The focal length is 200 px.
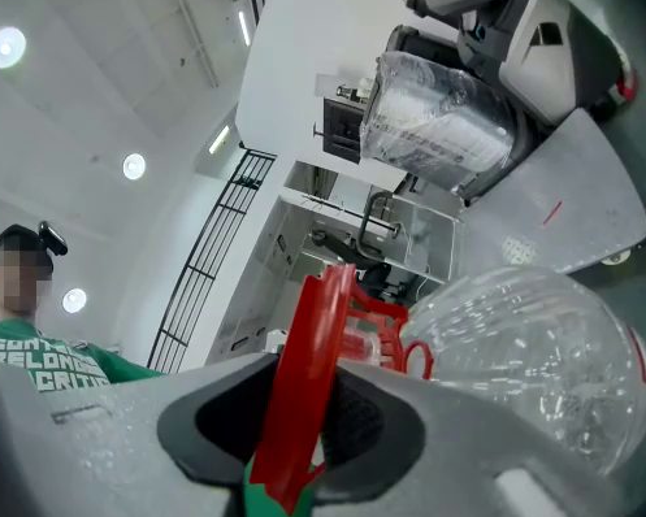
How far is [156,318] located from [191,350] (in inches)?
44.26

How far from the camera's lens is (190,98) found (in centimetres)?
402.0

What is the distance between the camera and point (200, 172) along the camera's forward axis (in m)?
4.409

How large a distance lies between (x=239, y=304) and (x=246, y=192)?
249.0cm

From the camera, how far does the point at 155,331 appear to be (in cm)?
319.8

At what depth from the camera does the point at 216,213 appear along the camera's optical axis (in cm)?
385.6

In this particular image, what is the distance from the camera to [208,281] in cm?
356.4

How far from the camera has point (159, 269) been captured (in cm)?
346.9

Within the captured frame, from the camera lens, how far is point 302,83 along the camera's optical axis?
2.225 metres

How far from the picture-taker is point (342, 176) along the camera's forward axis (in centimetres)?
444.9

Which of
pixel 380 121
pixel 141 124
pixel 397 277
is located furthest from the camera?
pixel 141 124

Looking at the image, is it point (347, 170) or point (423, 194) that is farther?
point (347, 170)

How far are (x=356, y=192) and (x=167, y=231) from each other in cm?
444.8

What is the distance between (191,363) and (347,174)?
16.235 feet

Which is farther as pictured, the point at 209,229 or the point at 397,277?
the point at 209,229

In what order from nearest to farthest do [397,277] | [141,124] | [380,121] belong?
[380,121] → [397,277] → [141,124]

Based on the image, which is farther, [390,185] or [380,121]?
[390,185]

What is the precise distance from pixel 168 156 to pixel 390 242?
5753 millimetres

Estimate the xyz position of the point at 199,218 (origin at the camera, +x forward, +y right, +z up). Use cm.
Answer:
(380.2, -269.9, 88.8)

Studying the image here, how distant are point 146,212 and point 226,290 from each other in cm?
297.9

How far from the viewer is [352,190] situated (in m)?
4.411

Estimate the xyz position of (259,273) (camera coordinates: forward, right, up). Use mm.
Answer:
(4630, -1540, -369)

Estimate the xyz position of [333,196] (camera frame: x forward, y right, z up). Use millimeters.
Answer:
(4388, 252, 1392)
